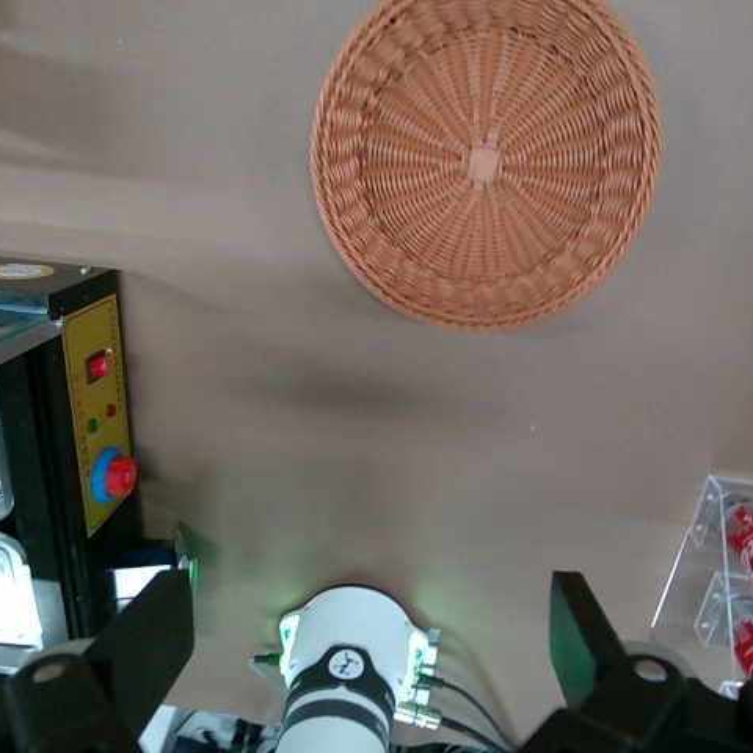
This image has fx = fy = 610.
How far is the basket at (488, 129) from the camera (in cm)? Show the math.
True size ≈ 29.1 cm
Edge pixels: (312, 165), (658, 165)
Apparent size = 658 - 312 = 346 px
Depth = focal length × true size / apparent size = 610 × 29.1 / 346 = 51.3 cm
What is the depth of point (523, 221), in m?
0.57
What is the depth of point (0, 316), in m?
0.51
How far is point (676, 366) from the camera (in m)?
0.63
